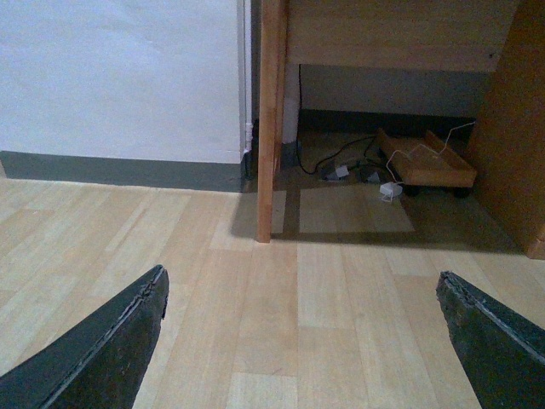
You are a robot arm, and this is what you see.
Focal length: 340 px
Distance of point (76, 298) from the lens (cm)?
Approximately 76.5 centimeters

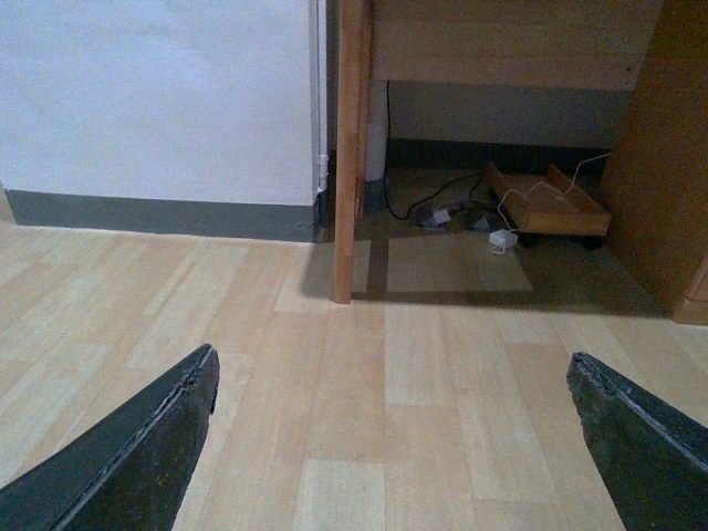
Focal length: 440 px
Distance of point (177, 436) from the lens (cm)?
Approximately 8.1 centimeters

